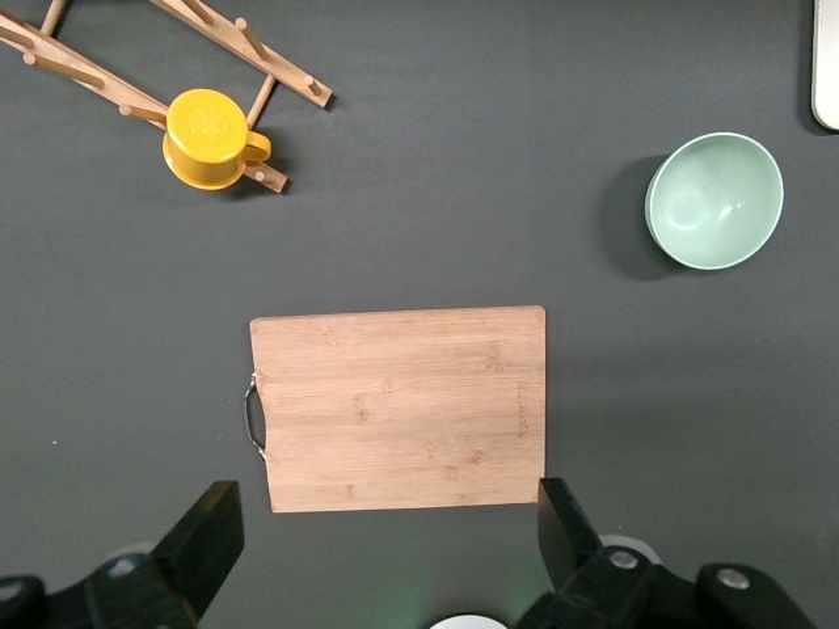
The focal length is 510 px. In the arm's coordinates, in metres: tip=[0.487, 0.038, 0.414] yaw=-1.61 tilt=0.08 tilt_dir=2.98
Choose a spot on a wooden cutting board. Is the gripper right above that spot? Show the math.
Wooden cutting board: pixel (395, 409)
Going straight down, the gripper lands at: (417, 315)
Gap right in the image ~ -0.029 m
Gap up in the image ~ -0.110 m
Image right, in the arm's axes = (cos(yaw), sin(yaw)) = (cos(-1.61), sin(-1.61)) = (-0.039, -0.999)
Image up, in the arm's axes = (-sin(yaw), cos(yaw)) = (0.999, -0.039)
Move = gap right * image right + gap up * image up = -0.029 * (-0.039, -0.999) + (-0.110) * (0.999, -0.039) = (-0.109, 0.033) m
Target = tip + move = (0.487, 0.038) + (-0.109, 0.033) = (0.378, 0.071) m
Length of the move = sqrt((-0.109)**2 + 0.033**2) = 0.114 m
Lined up (within 0.02 m)? 0.114 >= 0.02, so no
